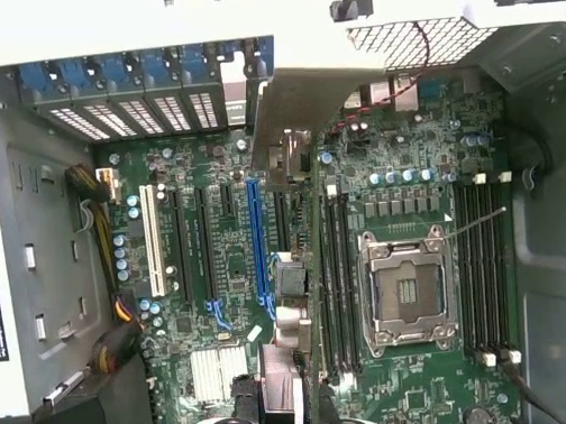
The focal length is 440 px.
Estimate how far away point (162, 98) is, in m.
0.25
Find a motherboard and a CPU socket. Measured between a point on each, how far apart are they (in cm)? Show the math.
Motherboard: at (400, 201), depth ≈ 35.2 cm
CPU socket: at (405, 276), depth ≈ 35.5 cm
Offset in the image plane ≈ 6.0 cm
Depth offset = 35.5 - 35.2 = 0.3 cm
Total distance = √(offset in the image plane² + depth offset²) = √(6.0² + 0.3²) = 6.0 cm
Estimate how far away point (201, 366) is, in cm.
35.4
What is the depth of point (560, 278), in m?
0.31
